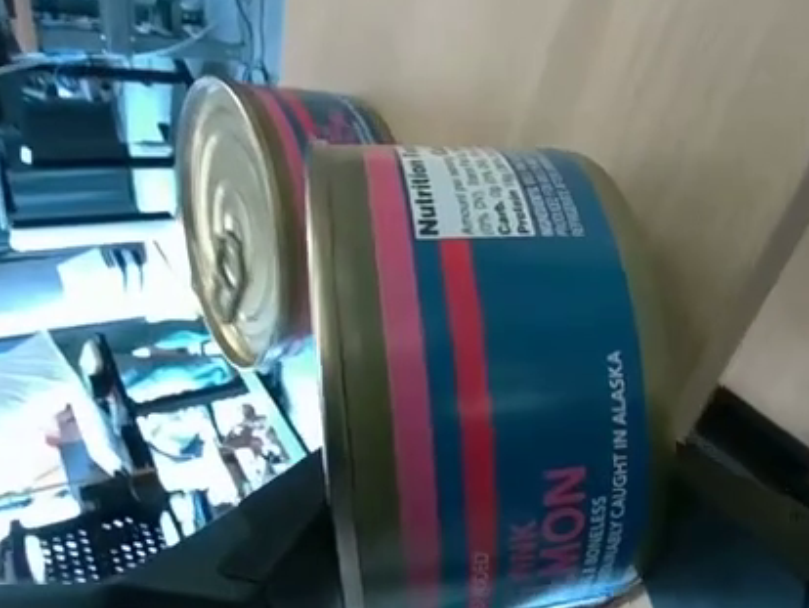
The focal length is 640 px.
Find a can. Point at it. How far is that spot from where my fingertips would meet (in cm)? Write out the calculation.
Where the fingertips would meet: at (504, 458), depth ≈ 11.0 cm
Can: at (487, 309), depth ≈ 7.7 cm
Forward = object depth − fingertip depth = 7.7 − 11.0 = -3.3 cm
Right of the fingertips ≈ -0.5 cm
Down from the fingertips ≈ -2.4 cm
Straight-line distance = √(forward² + right² + down²) = √((-3.3)² + (-0.5)² + (-2.4)²) = 4.1 cm
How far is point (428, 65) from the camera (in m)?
0.169
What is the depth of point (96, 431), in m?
2.437
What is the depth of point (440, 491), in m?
0.075
